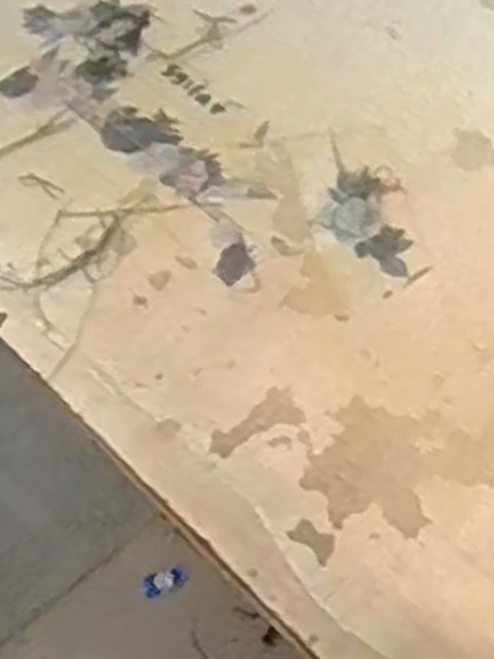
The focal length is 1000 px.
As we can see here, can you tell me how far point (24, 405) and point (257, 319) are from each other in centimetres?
60.8

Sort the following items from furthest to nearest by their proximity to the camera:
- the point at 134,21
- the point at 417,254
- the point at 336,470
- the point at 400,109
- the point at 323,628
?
the point at 134,21
the point at 400,109
the point at 417,254
the point at 336,470
the point at 323,628

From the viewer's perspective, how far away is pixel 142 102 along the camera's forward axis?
19.60 inches

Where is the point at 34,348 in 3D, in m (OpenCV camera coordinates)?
(-0.086, 0.008, 0.426)

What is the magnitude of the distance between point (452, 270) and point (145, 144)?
0.161 m

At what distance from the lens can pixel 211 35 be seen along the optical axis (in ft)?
1.709

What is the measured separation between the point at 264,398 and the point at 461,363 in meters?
0.078

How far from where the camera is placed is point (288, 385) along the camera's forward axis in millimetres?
395

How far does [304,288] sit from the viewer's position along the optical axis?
420mm

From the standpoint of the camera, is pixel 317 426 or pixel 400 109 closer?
pixel 317 426

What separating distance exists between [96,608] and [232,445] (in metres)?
0.837

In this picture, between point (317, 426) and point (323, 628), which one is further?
point (317, 426)

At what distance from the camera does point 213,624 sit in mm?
1162

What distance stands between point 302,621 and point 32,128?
27.9 cm

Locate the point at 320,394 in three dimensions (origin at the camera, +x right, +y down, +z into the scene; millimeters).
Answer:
(29, 25, 390)

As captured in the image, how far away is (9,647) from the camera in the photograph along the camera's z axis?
1.139 metres

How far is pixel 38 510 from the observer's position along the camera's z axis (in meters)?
1.077

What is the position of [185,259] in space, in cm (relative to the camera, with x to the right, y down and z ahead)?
(-2.6, -3.0, 43.8)

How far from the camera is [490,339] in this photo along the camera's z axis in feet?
1.287

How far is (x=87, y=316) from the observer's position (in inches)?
16.96

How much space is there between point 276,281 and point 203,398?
6.2cm

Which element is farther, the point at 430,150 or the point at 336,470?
the point at 430,150

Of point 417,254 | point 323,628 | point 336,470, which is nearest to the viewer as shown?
point 323,628
